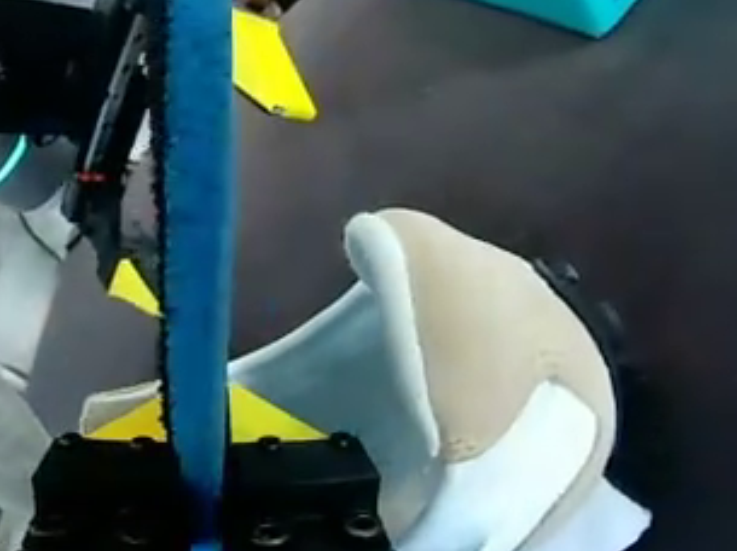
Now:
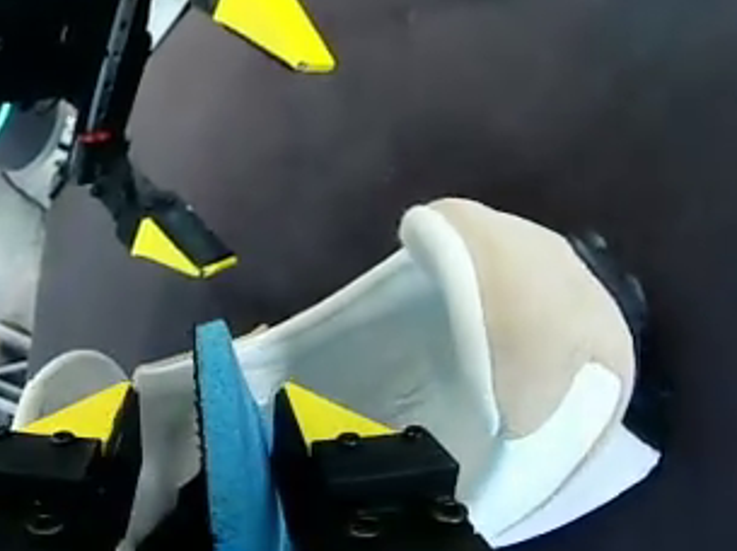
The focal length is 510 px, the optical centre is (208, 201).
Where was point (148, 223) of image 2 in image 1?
[126, 263]
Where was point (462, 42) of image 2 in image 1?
[474, 112]
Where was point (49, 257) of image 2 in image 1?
[55, 308]
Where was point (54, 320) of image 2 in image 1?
[47, 367]
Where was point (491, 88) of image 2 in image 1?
[498, 156]
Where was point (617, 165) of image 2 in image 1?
[619, 231]
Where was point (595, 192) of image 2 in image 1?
[594, 258]
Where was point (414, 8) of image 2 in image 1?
[431, 79]
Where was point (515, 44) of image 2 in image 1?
[525, 113]
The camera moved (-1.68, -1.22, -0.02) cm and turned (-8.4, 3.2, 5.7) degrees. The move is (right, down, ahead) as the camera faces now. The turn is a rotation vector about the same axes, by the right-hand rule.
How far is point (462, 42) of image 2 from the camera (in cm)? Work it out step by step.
Match in image 1: (474, 112)
Lens distortion: too large to triangulate
Depth by eye ≈ 26.9 cm
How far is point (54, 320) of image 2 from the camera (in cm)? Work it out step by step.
Match in image 1: (47, 367)
Lens distortion: too large to triangulate
Depth by eye ≈ 58.6 cm
